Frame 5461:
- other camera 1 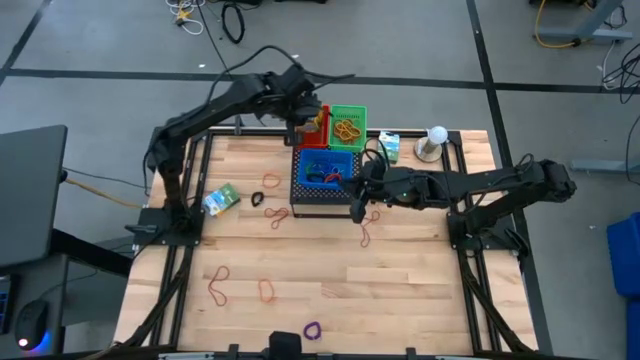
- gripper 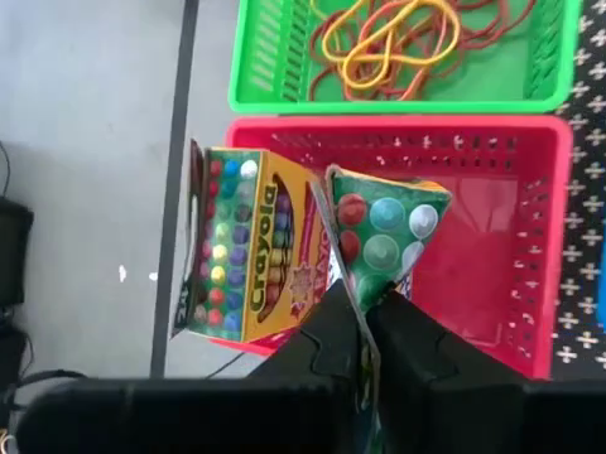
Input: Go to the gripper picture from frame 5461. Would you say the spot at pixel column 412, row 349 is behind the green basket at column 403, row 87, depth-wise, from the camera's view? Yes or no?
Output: No
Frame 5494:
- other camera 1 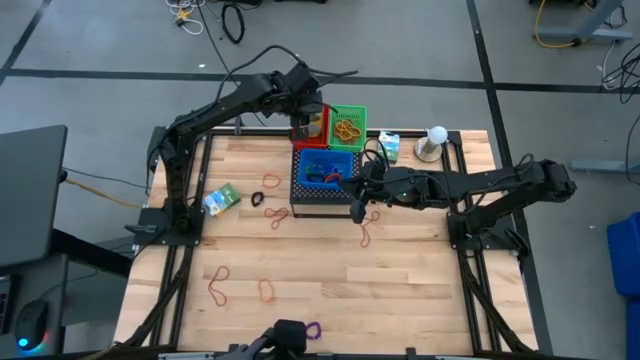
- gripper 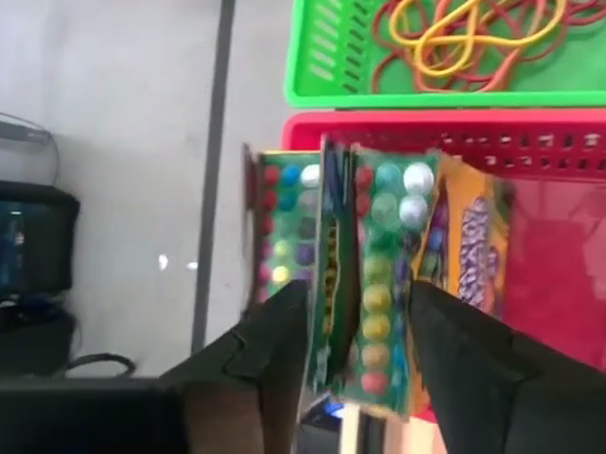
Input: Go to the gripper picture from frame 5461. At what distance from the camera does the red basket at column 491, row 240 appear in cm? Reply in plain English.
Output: Estimated at 20.2 cm.
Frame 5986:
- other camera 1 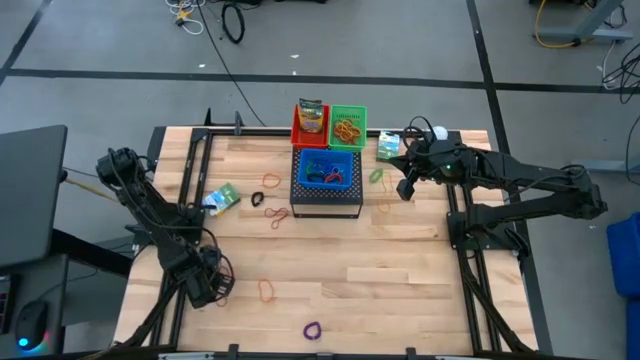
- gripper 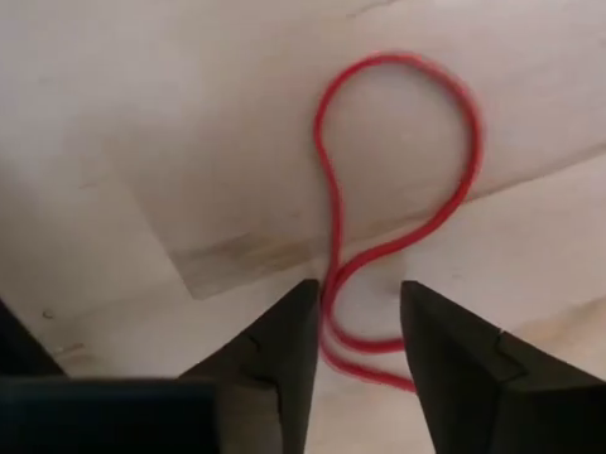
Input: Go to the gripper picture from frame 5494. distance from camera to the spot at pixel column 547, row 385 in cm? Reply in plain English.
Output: 5.3 cm or so.
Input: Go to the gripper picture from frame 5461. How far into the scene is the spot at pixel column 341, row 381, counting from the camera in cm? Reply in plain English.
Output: About 5.7 cm from the camera.
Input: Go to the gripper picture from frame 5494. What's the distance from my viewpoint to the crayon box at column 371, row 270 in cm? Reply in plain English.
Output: 11.0 cm, roughly.
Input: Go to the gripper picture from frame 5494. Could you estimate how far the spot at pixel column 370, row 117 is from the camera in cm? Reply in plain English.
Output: 16.2 cm, roughly.
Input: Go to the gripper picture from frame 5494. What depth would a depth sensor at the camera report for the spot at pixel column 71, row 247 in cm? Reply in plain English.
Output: I'd estimate 208.4 cm.
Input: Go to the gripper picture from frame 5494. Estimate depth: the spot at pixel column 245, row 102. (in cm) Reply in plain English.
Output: The spot at pixel column 245, row 102 sits about 154.2 cm away.
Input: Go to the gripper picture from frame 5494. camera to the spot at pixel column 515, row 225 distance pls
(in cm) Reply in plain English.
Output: About 18.3 cm from the camera.
